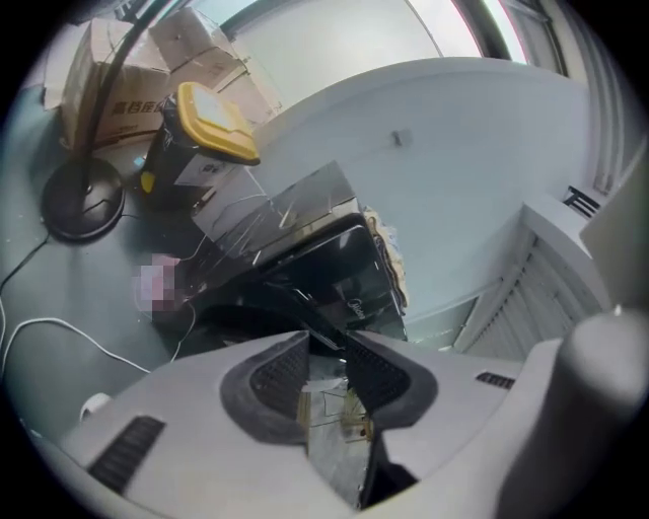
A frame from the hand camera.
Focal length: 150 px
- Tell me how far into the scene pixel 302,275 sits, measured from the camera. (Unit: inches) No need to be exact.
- 7 inches.
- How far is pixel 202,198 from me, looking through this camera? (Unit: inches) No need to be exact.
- 29 inches.
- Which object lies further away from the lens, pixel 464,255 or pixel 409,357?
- Pixel 464,255.
